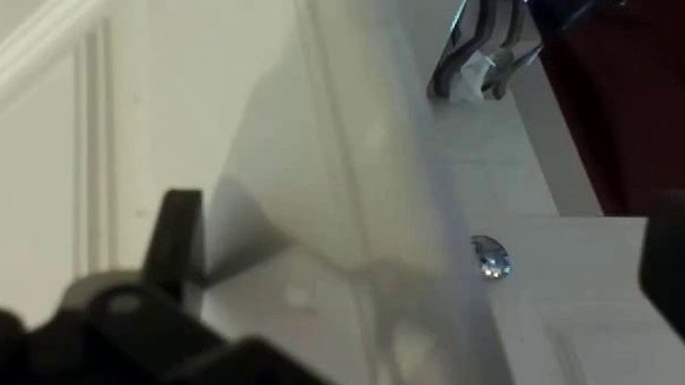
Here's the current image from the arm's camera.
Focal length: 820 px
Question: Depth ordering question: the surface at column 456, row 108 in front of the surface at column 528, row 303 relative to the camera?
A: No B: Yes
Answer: A

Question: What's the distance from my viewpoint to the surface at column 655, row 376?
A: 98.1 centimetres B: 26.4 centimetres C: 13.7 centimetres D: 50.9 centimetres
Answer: D

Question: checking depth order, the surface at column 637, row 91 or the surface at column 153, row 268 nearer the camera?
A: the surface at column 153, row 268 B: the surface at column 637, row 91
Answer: A

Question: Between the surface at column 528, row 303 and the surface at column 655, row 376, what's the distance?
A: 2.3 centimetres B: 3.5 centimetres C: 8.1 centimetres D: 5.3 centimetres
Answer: C

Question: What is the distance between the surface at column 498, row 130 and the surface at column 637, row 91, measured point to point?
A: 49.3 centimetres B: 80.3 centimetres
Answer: B

